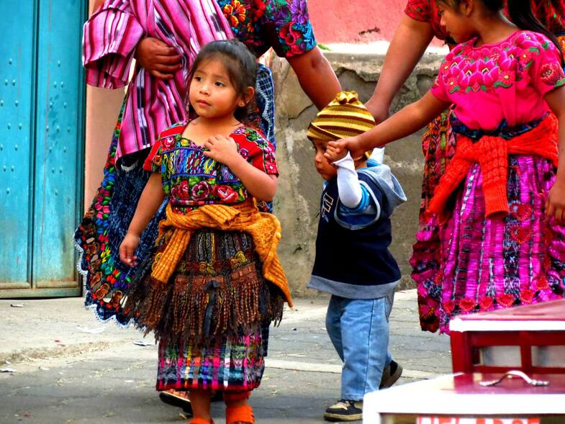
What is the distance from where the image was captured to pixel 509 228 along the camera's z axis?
6.50 m

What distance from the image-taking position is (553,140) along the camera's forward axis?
258 inches

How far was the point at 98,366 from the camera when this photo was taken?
976 cm

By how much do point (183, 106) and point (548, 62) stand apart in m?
1.88

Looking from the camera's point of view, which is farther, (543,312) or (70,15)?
(70,15)

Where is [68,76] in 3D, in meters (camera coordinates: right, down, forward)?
(-1.47, -0.93, 14.16)

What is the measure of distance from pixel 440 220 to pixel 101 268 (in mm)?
1569

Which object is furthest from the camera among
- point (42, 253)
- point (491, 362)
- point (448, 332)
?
point (42, 253)

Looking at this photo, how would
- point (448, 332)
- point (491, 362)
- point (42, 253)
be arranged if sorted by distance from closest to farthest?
point (491, 362) → point (448, 332) → point (42, 253)

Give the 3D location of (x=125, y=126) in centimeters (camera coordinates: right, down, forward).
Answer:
(-59, -32, 774)

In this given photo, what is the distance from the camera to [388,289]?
7906 mm

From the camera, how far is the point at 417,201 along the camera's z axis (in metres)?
15.4

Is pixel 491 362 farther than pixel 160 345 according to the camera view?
No

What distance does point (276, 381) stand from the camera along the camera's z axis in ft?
29.3

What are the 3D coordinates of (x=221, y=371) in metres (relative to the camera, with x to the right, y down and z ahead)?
(-0.20, 0.52, 6.77)

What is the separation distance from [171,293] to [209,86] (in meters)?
0.71

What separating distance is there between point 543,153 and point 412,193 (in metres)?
8.93

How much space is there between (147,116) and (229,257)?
1080 mm

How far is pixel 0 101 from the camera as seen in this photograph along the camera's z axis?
13.6 m

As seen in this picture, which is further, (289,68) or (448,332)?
(289,68)

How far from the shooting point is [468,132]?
6.76m

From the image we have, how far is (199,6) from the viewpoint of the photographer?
7.61 m

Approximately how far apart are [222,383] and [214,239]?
487mm
